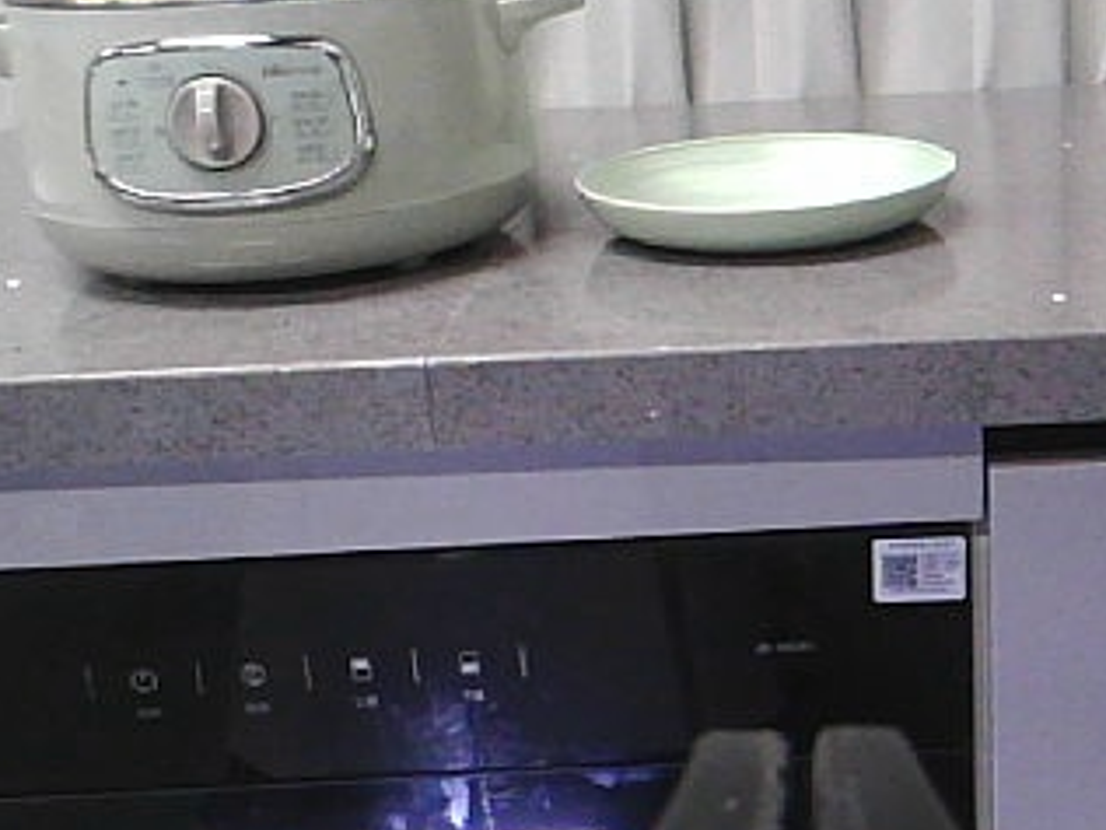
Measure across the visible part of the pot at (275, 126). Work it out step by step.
Real span ≈ 23.3 cm
Edges: (24, 138), (531, 114)
Span in the image = √((531 − 24)² + (138 − 114)²) = 508 px
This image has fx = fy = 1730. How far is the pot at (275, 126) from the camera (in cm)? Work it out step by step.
Distance from the camera = focal length × real span ÷ span in the image = 1730 × 23.3 ÷ 508 = 79.3 cm
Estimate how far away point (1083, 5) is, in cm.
131.8
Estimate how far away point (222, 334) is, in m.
0.747
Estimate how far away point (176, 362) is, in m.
0.713
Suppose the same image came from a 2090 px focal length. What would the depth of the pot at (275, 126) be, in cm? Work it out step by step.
Distance from the camera = focal length × real span ÷ span in the image = 2090 × 23.3 ÷ 508 = 95.9 cm
